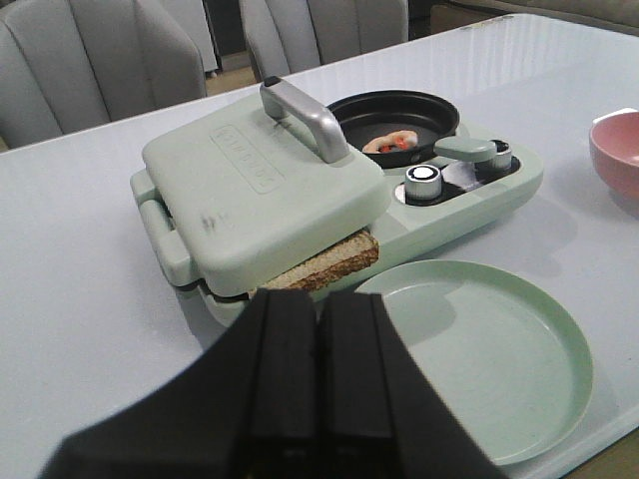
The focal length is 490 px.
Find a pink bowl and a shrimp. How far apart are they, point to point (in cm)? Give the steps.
Pink bowl: at (613, 134), depth ≈ 55.3 cm
Shrimp: at (404, 139), depth ≈ 53.5 cm
Offset in the image plane ≈ 23.6 cm
Depth offset = 55.3 - 53.5 = 1.8 cm
Total distance = √(offset in the image plane² + depth offset²) = √(23.6² + 1.8²) = 23.7 cm
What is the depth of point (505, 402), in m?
0.336
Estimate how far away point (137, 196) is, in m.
0.470
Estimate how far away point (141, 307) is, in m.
0.463
